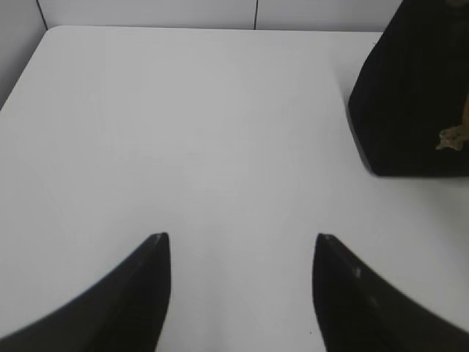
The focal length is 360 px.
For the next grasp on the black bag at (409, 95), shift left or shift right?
Right
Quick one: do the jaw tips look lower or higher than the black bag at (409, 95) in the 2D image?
Lower
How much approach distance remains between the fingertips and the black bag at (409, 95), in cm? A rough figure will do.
About 26 cm
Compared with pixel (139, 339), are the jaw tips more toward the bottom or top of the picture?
Top
